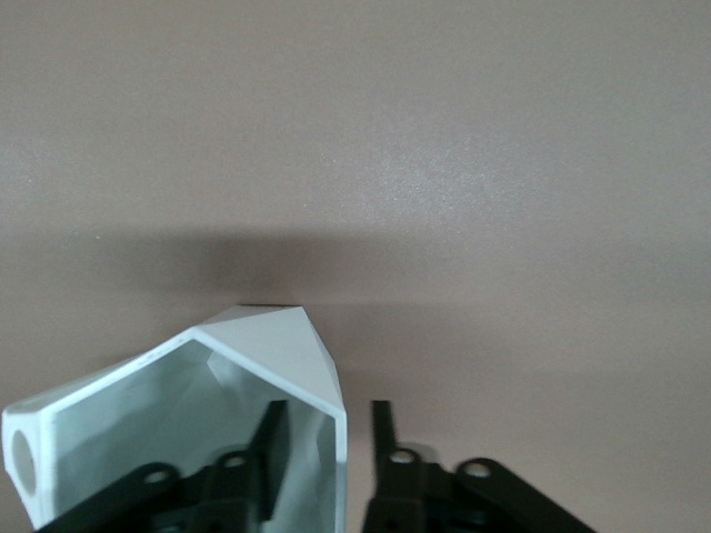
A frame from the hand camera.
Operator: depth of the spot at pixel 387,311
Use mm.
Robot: 207 millimetres.
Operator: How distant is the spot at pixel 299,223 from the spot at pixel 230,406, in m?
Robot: 0.088 metres.
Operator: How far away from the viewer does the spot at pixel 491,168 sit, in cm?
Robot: 20.1 centimetres.
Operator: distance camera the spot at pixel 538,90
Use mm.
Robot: 198 millimetres.
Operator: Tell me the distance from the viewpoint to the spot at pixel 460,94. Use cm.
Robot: 19.7 centimetres.
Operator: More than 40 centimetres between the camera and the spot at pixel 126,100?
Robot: No.
